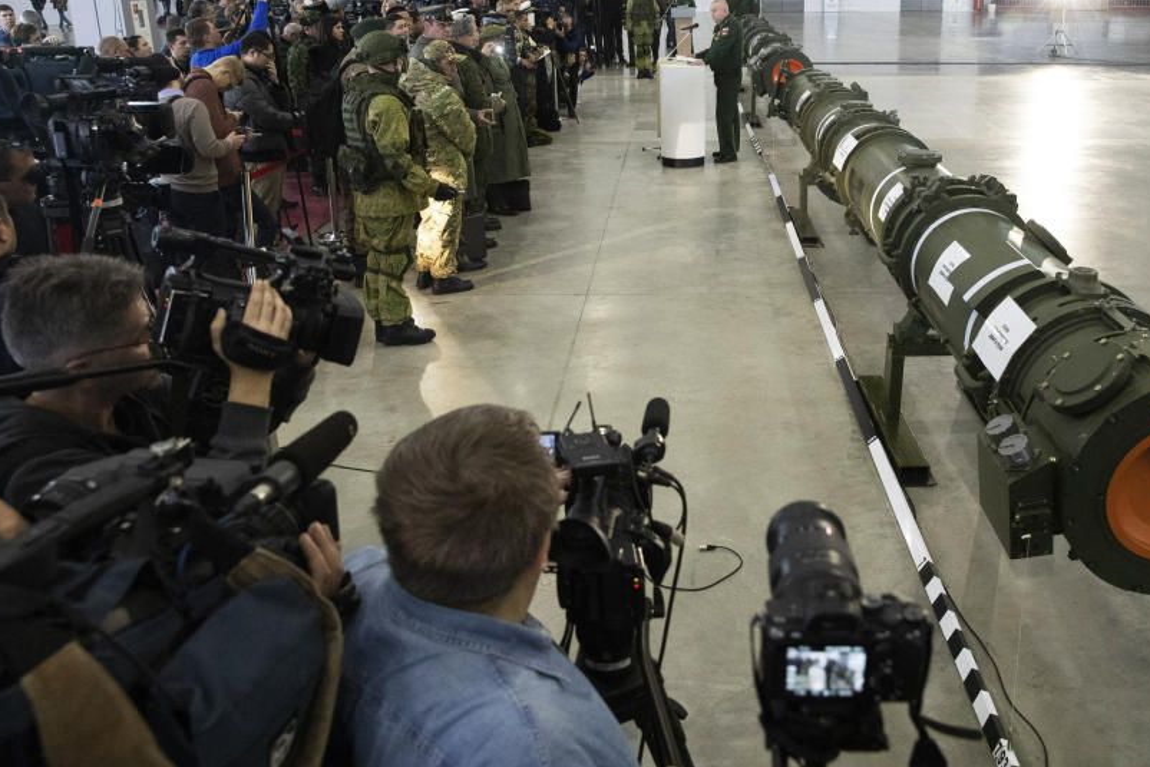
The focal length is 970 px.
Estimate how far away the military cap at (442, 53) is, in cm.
605.1
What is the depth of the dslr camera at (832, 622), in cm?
117.3
